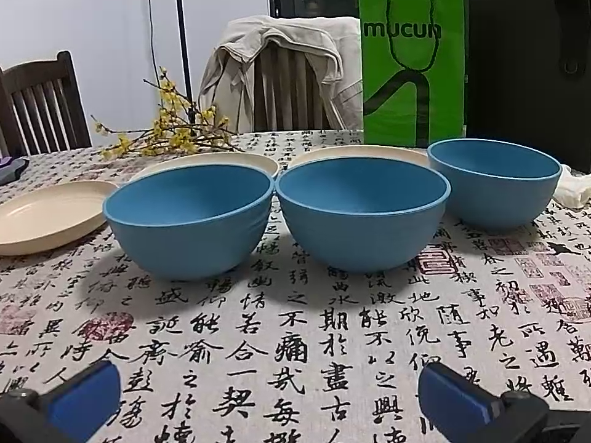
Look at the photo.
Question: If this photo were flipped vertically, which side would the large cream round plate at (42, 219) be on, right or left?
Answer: left

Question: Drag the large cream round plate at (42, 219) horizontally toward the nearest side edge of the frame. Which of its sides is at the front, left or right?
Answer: left

